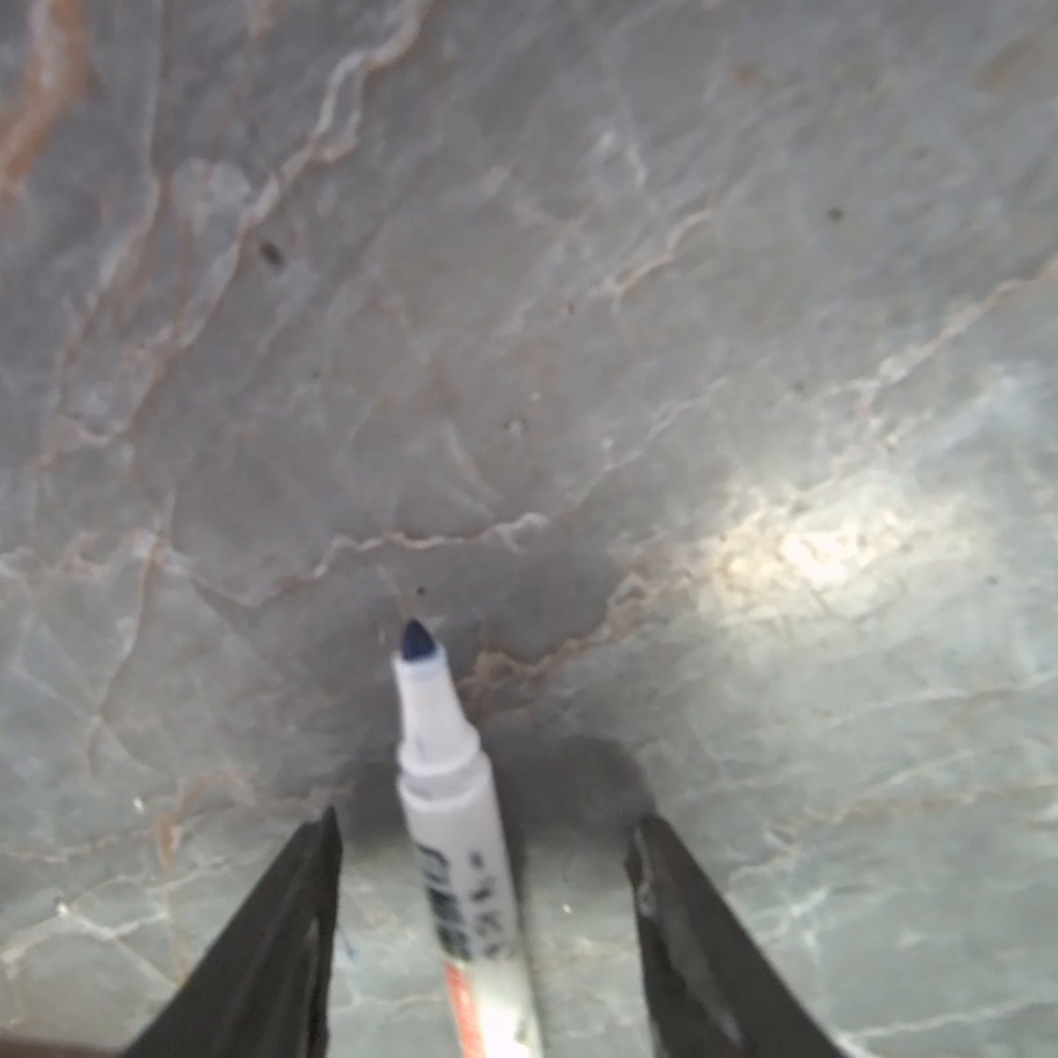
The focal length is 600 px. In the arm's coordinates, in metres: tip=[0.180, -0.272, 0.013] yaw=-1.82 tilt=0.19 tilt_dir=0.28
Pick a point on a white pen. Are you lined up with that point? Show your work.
White pen: at (447, 791)
Where the gripper would land: (468, 865)
Offset right in the image ≈ -0.002 m
Offset up in the image ≈ 0.017 m
Image right, in the arm's axes = (cos(yaw), sin(yaw)) = (cos(-1.82), sin(-1.82)) = (-0.247, -0.969)
Image up, in the arm's axes = (-sin(yaw), cos(yaw)) = (0.969, -0.247)
Move = offset right × image right + offset up × image up = -0.002 × (-0.247, -0.969) + 0.017 × (0.969, -0.247) = (0.017, -0.002) m
New position = tip + move = (0.180, -0.272) + (0.017, -0.002) = (0.197, -0.274) m
Length of the move = √(0.017² + (-0.002)²) = 0.017 m
Lined up (within 0.02 m)? 0.017 < 0.02, so yes
